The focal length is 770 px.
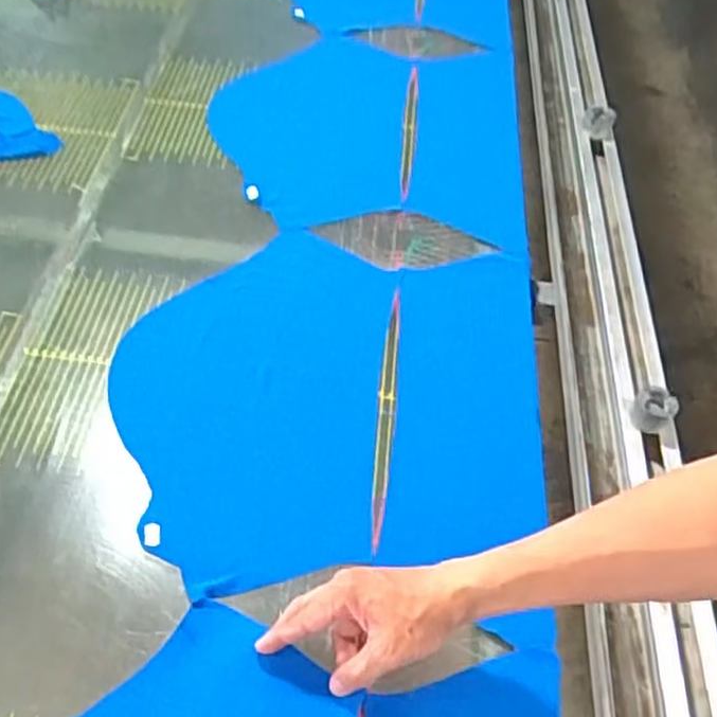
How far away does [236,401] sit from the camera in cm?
78.6

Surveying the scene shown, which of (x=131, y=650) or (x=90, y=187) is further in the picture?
(x=90, y=187)

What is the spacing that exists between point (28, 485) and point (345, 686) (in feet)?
1.14

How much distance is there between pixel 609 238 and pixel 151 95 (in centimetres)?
66.6

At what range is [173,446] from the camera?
2.414ft

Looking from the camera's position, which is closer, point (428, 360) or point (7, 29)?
point (428, 360)

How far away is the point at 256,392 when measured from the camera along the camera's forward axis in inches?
31.45

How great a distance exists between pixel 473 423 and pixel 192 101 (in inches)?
25.13

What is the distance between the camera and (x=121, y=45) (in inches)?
48.99

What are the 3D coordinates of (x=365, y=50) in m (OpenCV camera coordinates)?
(0.009, -0.471, 1.220)

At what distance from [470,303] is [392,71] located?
1.615 ft

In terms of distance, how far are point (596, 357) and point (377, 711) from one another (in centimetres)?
45.4

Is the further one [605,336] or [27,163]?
[27,163]

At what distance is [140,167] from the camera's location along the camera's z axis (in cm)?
102.3

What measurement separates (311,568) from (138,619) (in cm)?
15.4

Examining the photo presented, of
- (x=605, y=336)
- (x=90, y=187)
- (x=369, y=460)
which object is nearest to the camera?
(x=369, y=460)

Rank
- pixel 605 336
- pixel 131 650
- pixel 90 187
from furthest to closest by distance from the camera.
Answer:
1. pixel 90 187
2. pixel 605 336
3. pixel 131 650

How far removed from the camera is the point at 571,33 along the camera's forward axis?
1.27 metres

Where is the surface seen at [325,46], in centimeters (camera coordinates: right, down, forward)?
(-5.2, -47.1, 119.8)

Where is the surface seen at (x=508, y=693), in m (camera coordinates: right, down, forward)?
(0.119, 0.265, 0.605)

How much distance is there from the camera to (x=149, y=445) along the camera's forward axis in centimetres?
73.5

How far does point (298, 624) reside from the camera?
0.58m

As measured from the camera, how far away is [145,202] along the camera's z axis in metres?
0.98
